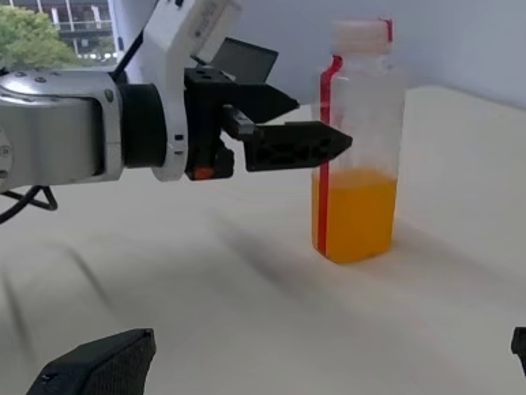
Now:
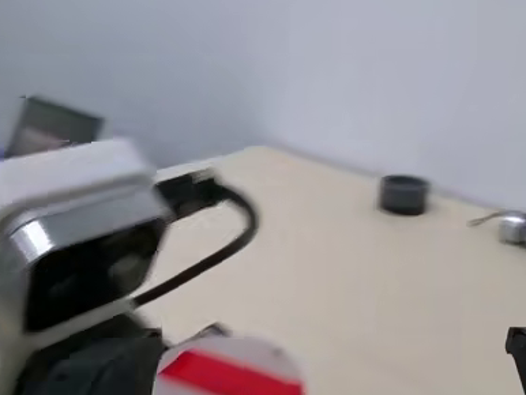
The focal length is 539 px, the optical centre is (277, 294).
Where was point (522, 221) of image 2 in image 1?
out of view
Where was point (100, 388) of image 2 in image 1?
on the gripper
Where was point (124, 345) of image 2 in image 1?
on the gripper
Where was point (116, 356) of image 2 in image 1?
on the gripper
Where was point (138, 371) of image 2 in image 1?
on the gripper
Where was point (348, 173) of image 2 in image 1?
out of view
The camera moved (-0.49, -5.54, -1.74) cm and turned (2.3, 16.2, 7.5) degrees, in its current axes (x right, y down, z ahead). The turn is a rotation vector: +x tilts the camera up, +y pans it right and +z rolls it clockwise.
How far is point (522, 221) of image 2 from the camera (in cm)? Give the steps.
Same point in image 1: out of view, so can't triangulate
Depth ≈ 57.8 cm
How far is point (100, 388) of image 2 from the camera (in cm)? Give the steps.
Same point in image 1: it moves with the camera, so can't triangulate
Depth ≈ 7.5 cm
